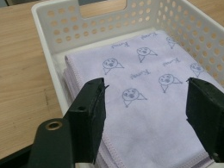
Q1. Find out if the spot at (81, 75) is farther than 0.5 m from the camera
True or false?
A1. False.

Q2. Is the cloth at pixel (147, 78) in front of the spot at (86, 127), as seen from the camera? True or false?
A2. False.

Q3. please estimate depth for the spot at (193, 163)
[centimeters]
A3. 17.7

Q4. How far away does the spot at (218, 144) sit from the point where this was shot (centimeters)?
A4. 7.1

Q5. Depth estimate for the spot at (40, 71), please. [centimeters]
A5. 30.0

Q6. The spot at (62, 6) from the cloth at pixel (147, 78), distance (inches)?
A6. 6.3

